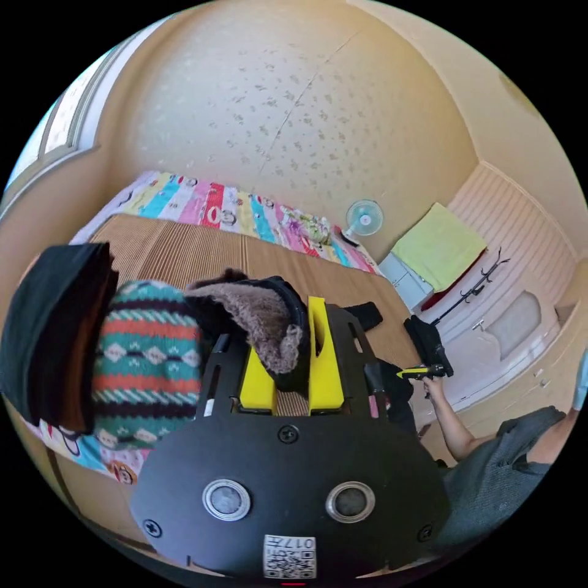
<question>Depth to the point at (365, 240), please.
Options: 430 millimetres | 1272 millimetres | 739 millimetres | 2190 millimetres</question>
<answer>2190 millimetres</answer>
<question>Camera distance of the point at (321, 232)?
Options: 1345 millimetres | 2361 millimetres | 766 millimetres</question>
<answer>1345 millimetres</answer>
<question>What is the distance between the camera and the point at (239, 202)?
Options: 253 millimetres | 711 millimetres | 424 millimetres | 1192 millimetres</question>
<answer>1192 millimetres</answer>
